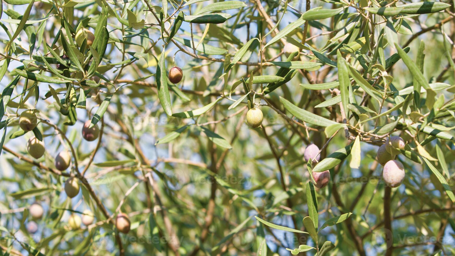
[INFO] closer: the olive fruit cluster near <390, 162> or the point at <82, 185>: the olive fruit cluster near <390, 162>
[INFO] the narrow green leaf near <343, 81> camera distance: 410mm
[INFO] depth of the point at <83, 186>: 620mm
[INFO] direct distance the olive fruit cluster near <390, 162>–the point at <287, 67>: 109mm
